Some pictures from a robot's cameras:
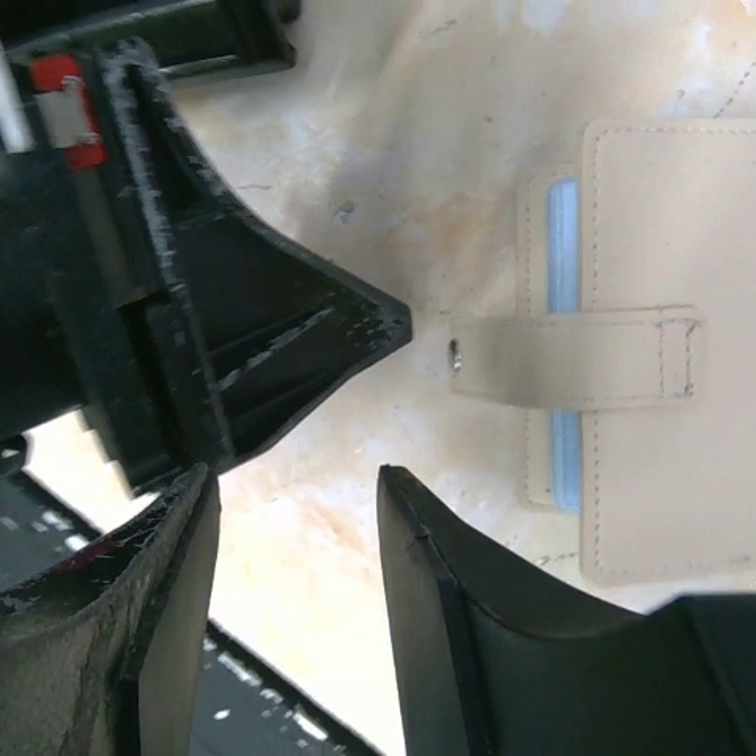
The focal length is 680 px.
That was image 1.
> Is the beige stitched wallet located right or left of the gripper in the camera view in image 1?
Right.
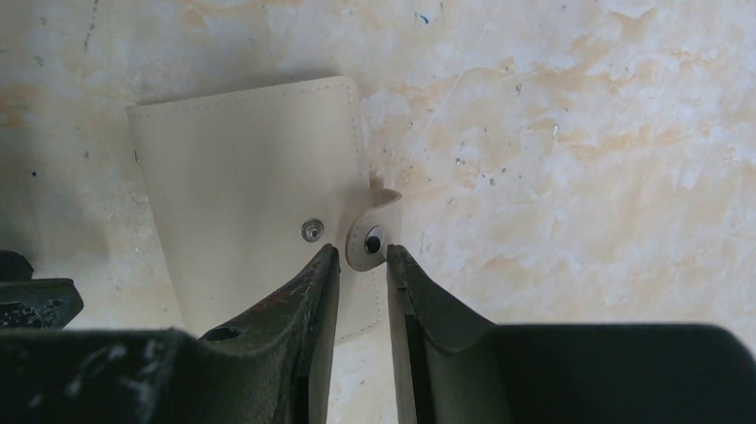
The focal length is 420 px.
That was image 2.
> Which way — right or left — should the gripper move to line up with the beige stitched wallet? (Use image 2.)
Left.
